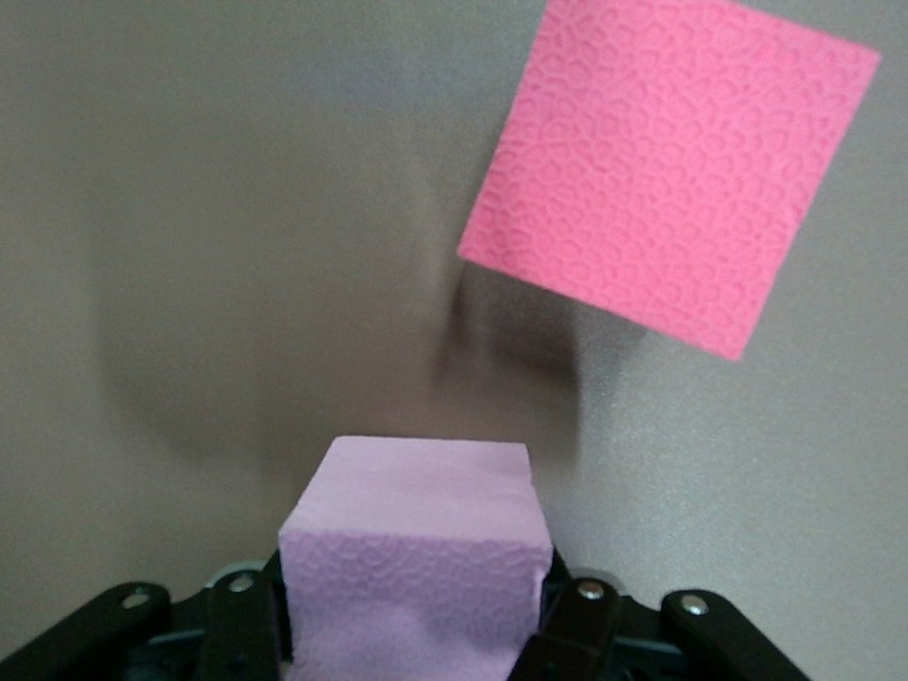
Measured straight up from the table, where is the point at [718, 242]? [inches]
2.3 inches
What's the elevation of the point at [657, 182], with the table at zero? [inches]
2.3 inches
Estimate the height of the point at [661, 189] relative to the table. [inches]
2.3 inches
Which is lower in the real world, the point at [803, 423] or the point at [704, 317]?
The point at [803, 423]
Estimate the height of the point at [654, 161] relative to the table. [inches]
2.3 inches
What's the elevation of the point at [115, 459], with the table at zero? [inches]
0.0 inches
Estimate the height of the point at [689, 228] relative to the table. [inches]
2.3 inches
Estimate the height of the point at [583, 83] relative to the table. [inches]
2.3 inches
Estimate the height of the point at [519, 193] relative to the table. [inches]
2.3 inches
